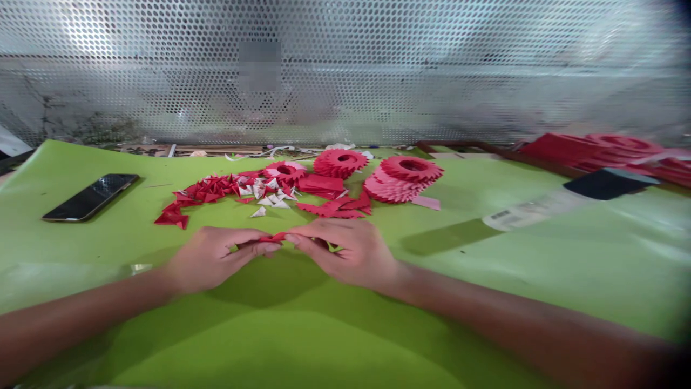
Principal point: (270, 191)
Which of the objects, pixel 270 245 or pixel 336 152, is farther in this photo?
pixel 336 152

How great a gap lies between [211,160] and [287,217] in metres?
0.312

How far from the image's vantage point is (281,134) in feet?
2.188

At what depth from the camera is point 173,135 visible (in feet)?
1.776

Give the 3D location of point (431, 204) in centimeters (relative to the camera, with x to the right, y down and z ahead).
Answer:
(31.9, 3.4, 34.1)

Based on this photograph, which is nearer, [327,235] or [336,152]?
[327,235]

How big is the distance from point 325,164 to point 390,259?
27.6 cm

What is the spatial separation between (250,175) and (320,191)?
163mm

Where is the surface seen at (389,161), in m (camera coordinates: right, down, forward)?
(0.223, -0.075, 0.324)

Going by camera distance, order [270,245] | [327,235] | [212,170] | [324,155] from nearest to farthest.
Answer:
[327,235] < [270,245] < [324,155] < [212,170]

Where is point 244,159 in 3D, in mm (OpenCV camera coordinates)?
(-75, -120, 479)

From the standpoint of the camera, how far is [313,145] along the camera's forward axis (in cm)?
58.1

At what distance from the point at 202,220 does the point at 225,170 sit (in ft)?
0.633

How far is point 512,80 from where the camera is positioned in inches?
36.22

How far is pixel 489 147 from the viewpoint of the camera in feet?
1.833

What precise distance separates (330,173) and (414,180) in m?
0.150

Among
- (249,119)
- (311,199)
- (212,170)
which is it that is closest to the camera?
(311,199)

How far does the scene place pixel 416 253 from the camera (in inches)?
10.06

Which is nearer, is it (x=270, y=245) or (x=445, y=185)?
(x=270, y=245)

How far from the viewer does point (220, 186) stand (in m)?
0.362

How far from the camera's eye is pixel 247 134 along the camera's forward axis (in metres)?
0.667

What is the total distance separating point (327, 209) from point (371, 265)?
155 mm

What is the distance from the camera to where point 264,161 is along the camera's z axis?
0.480m
